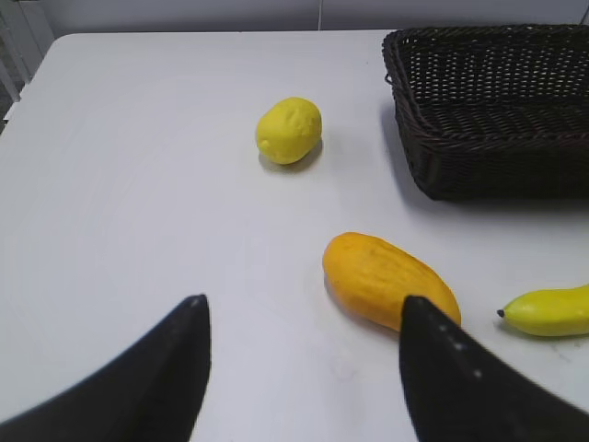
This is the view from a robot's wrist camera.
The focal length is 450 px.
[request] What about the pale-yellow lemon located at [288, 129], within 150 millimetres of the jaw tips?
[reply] No
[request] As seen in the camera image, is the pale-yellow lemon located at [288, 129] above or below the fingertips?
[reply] Above
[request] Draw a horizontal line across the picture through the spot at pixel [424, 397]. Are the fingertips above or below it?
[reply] Above
